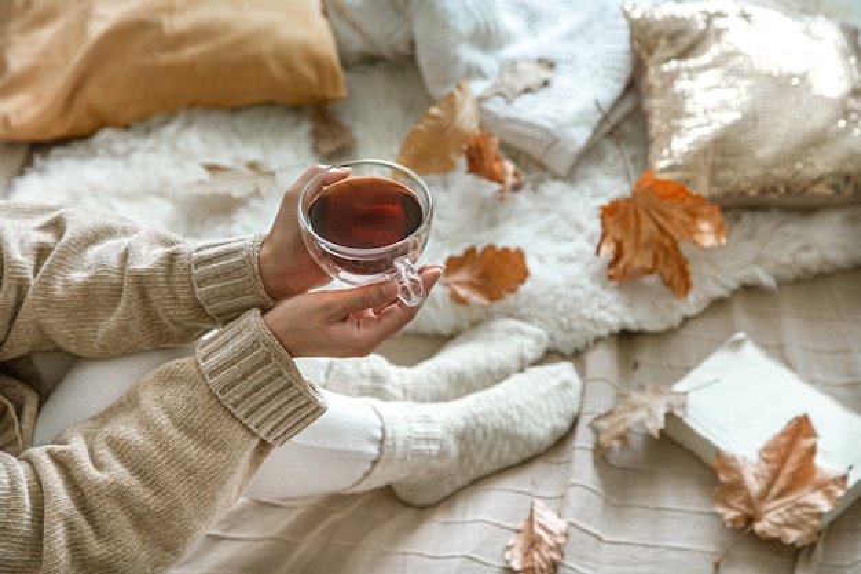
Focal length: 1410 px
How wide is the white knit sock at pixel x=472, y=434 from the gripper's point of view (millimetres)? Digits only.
73

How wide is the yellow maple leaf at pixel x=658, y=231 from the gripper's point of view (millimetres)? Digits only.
128

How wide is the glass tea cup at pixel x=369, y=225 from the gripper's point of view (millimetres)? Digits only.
99

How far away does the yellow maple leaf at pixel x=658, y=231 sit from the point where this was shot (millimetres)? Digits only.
1404

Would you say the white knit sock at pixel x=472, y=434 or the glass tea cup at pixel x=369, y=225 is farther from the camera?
white knit sock

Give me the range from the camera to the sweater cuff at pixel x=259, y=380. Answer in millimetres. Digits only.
1074

